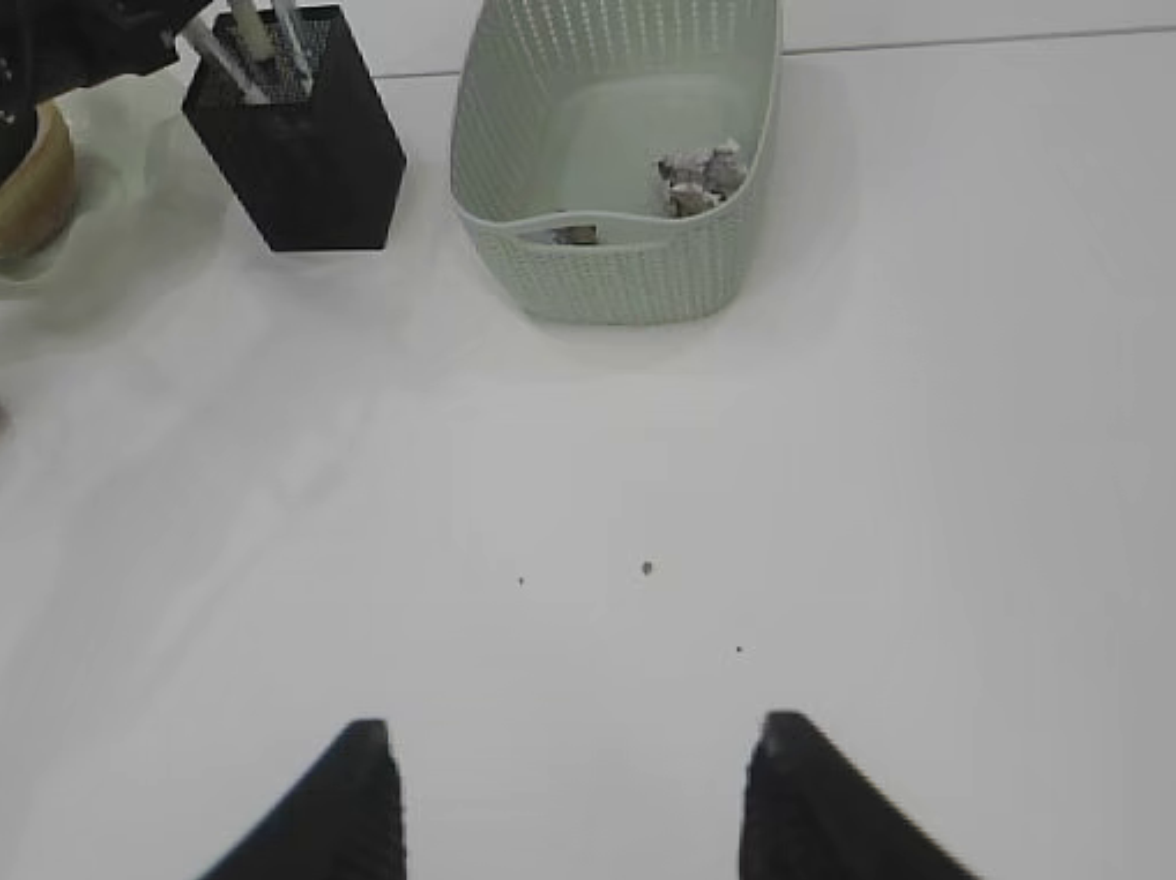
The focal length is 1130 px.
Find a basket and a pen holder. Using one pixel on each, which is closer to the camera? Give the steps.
Basket: at (583, 91), depth ≈ 67.8 cm
Pen holder: at (310, 162), depth ≈ 59.9 cm
Comparison: 59.9 < 67.8
Closer to the camera: pen holder
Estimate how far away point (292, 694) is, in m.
0.535
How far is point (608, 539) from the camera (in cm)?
54.0
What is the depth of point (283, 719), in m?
0.530
